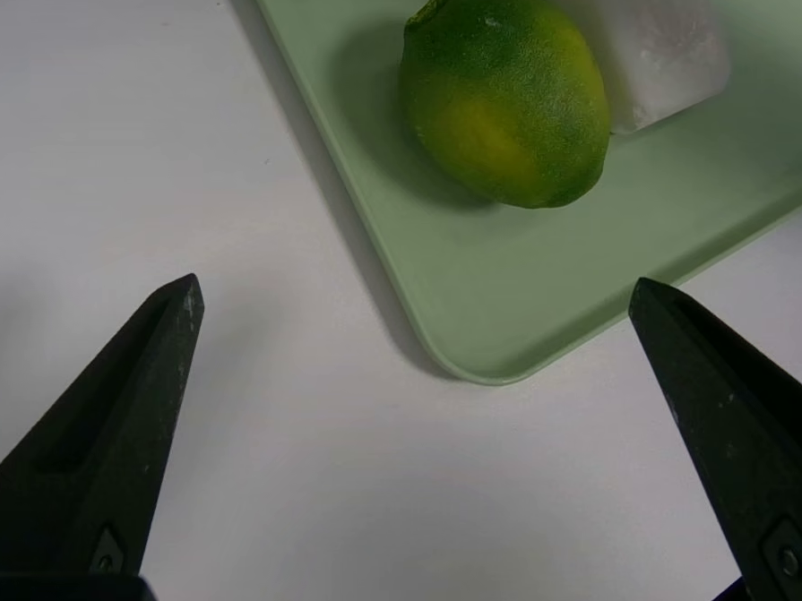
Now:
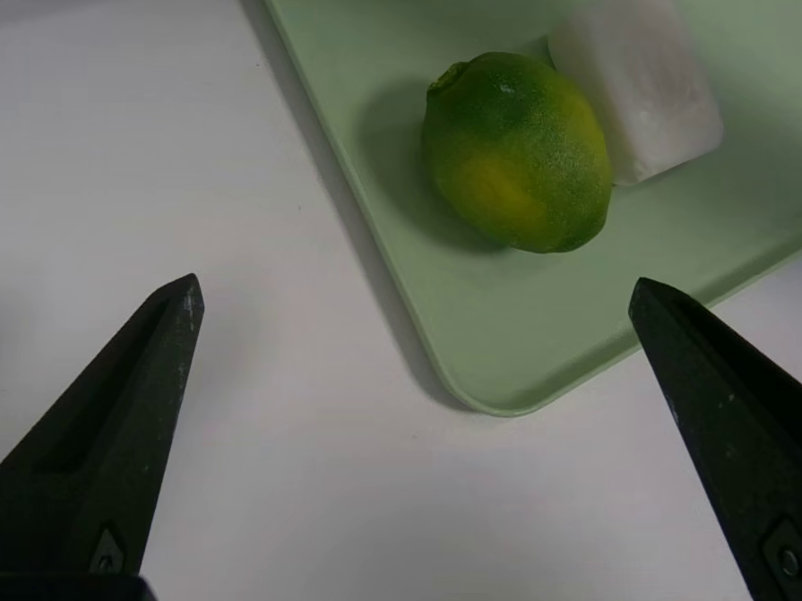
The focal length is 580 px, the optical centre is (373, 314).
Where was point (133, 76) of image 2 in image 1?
[76, 15]
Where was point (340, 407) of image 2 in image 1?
[316, 378]
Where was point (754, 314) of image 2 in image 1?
[752, 270]
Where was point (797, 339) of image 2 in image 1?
[801, 296]
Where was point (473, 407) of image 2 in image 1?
[459, 376]
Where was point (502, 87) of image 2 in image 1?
[487, 20]
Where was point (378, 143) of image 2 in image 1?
[353, 89]
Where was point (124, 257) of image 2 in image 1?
[73, 219]
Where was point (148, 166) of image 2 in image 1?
[96, 117]
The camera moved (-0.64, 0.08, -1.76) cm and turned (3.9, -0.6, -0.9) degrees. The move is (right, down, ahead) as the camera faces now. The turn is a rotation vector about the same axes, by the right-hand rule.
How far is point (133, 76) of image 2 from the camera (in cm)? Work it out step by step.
In image 1: (76, 15)
Lens distortion: small
With the camera's turn undone = (76, 15) rotated by (-3.9, 0.6, 0.9) degrees = (97, 60)
Parallax in x = 97 - 133 = -36 px
Pixels from centre = 97 - 373 = -276 px
Depth = (focal length * move right - pixels from centre * move ahead) / parallax = (580 * (-0.64) - (-276) * (-1.76)) / (-36) = (-371.2 - 485.76) / (-36) = -856.96 / (-36) = 23.8 cm
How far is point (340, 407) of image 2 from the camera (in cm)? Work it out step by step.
In image 1: (316, 378)
Lens distortion: small
With the camera's turn undone = (316, 378) rotated by (-3.9, 0.6, 0.9) degrees = (320, 417)
Parallax in x = 320 - 340 = -20 px
Pixels from centre = 320 - 373 = -53 px
Depth = (focal length * move right - pixels from centre * move ahead) / parallax = (580 * (-0.64) - (-53) * (-1.76)) / (-20) = (-371.2 - 93.28) / (-20) = -464.48 / (-20) = 23.2 cm
